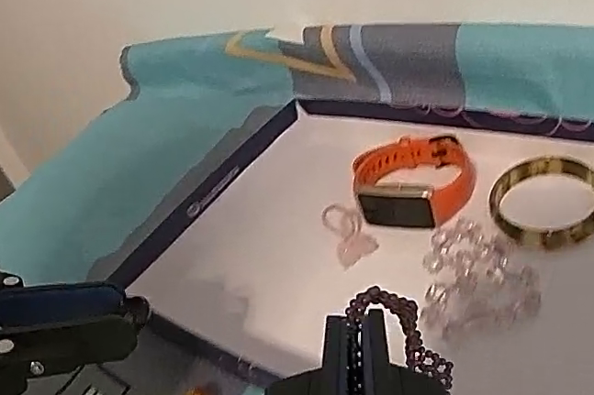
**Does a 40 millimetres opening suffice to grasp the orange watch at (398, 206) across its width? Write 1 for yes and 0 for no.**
0

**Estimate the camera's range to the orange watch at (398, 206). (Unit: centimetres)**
29.0

